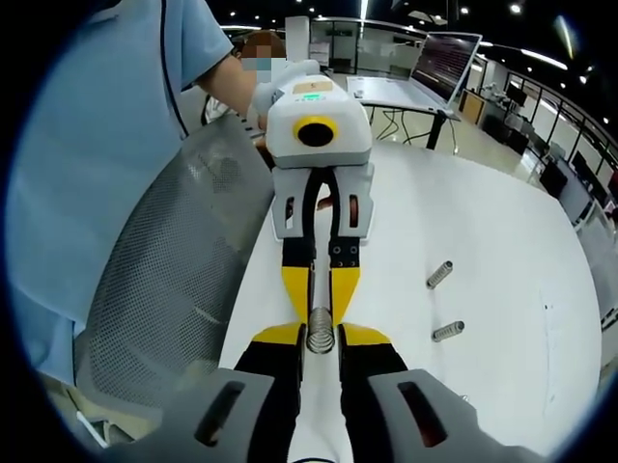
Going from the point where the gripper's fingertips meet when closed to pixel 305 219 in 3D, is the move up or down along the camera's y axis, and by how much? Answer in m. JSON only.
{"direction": "up", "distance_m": 0.074}

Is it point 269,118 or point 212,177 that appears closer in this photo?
point 269,118

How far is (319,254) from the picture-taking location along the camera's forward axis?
0.961 ft

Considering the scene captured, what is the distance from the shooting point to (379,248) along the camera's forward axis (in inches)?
11.66

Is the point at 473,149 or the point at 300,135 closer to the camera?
the point at 300,135

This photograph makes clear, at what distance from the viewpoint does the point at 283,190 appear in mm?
161

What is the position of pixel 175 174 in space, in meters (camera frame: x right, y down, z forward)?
(-0.186, -0.080, 0.212)

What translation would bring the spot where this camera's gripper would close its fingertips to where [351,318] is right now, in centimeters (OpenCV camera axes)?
(3.9, 4.0, 10.7)

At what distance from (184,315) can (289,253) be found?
0.584 feet

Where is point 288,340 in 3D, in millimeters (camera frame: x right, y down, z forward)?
(-14, 51, 90)

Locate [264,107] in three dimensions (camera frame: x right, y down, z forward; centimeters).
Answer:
(-3.9, -9.5, 12.7)

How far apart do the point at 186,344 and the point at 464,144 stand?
11.785 ft

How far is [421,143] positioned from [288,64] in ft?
7.972

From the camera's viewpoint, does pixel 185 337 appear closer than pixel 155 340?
No

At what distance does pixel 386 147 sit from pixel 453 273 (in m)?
0.379

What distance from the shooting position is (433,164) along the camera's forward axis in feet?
1.481

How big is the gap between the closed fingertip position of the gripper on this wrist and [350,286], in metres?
0.035

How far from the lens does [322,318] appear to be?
13.3cm

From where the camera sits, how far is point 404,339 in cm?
21.2

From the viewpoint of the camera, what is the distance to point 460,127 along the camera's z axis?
2.794 m

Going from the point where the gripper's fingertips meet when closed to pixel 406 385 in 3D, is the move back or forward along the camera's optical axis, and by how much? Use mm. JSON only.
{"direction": "back", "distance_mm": 74}

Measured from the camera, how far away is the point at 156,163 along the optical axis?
0.538 ft

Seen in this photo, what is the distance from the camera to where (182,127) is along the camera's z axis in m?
0.218

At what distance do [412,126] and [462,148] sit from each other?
803 millimetres

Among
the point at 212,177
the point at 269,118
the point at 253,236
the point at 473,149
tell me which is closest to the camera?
the point at 269,118

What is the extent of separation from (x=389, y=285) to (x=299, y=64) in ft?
0.880

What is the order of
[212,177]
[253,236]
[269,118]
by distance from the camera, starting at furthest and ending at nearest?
[253,236] > [212,177] > [269,118]
